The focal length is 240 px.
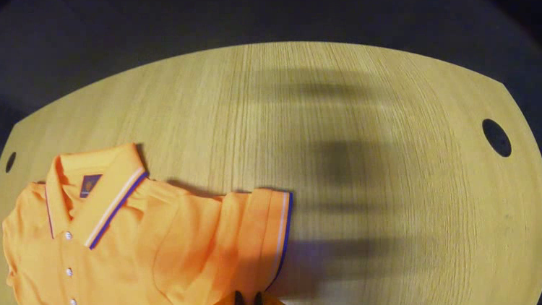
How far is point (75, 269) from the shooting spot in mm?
140

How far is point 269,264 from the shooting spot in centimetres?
13.1

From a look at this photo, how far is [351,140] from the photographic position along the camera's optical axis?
0.181 meters

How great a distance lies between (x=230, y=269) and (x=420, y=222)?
0.144m

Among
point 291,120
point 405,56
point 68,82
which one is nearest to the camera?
point 291,120

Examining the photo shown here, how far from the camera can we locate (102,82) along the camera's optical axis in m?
0.281

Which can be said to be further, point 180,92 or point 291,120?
point 180,92

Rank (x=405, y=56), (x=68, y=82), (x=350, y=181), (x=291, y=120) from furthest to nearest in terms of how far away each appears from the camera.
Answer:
(x=68, y=82), (x=405, y=56), (x=291, y=120), (x=350, y=181)

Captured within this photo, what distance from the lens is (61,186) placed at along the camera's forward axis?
187mm

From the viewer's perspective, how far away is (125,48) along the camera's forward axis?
24.2cm

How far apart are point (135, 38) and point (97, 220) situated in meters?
0.254

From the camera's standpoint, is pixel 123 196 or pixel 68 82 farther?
pixel 68 82

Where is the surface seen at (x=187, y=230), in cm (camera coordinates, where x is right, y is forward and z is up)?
(-5.7, 14.1, -5.9)

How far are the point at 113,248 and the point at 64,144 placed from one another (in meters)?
0.211

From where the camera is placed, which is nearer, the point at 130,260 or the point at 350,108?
the point at 130,260

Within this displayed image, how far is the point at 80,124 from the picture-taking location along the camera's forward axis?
0.244 meters

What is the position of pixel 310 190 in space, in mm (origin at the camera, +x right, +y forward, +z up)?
(29, 164, -30)

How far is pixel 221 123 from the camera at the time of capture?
20.3 cm

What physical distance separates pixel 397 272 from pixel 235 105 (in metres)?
0.207

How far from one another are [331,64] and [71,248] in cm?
35.0

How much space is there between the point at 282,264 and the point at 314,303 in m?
0.041

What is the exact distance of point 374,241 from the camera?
14.0cm

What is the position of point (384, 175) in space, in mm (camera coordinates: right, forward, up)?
(88, 163, -16)
